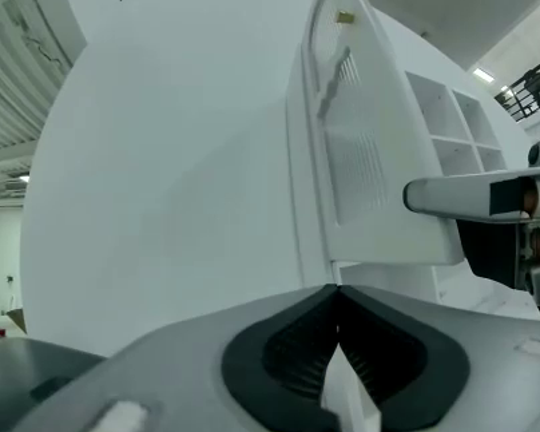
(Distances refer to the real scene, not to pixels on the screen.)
The distance separating pixel (261, 75) and pixel (254, 278) is roughly 0.779 meters.
Comparing pixel (251, 194) and pixel (417, 62), the smaller distance from the camera belongs to pixel (251, 194).
The real-world distance between pixel (417, 62) and pixel (233, 90) is approximately 1.231 meters.
The distance from pixel (251, 194) to pixel (508, 107) is 5.951 meters.
From where the picture was taken, pixel (254, 278) is about 0.620 meters away.
Comparing pixel (181, 213) with pixel (508, 107), the object at greater depth is pixel (508, 107).
Pixel (233, 90) has a depth from the camera of 0.725 meters.
